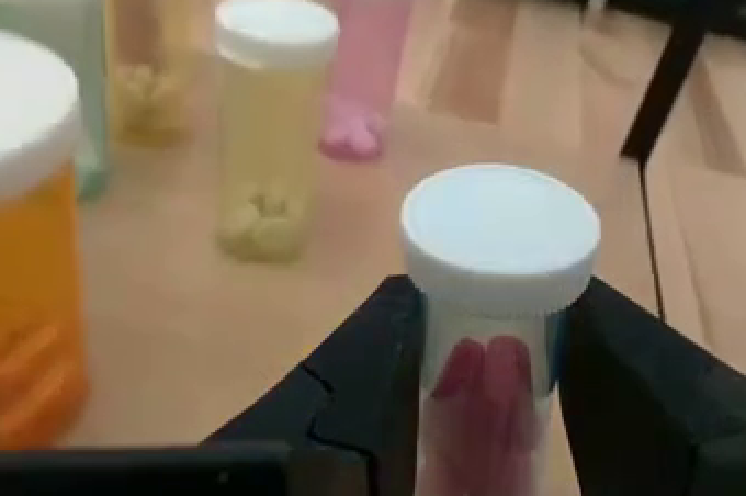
Q1. Suppose wrapping paper unrolled sideways across the frame reached the wide white cap at (x=503, y=231) first and the medicine bottle at (x=279, y=31) second. Which edge, left or right, did it start at?
Options: left | right
A1. right

Q2. Looking at this photo, which side of the medicine bottle at (x=279, y=31) holds the wide white cap at (x=503, y=231), right or left?
Options: right | left
A2. right

